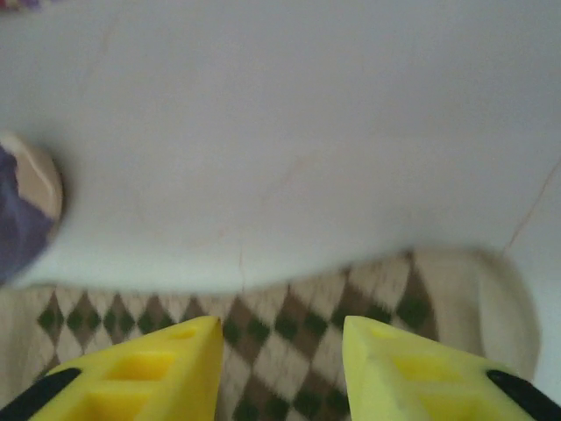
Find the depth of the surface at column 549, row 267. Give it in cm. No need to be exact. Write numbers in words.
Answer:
Fourteen centimetres.
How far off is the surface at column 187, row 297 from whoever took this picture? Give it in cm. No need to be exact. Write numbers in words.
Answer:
Twenty centimetres.
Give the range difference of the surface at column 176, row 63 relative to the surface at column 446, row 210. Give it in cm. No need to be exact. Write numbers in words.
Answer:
Five centimetres.
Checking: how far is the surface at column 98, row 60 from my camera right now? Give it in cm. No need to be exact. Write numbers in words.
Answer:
Twenty-three centimetres.
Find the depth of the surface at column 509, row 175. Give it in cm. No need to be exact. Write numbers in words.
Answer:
Fifteen centimetres.
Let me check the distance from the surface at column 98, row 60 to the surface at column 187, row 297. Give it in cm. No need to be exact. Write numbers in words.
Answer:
Seventeen centimetres.
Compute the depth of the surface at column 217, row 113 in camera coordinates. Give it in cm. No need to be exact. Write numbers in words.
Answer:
Twenty centimetres.
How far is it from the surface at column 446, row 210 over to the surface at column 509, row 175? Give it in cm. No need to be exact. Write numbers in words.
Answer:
Three centimetres.
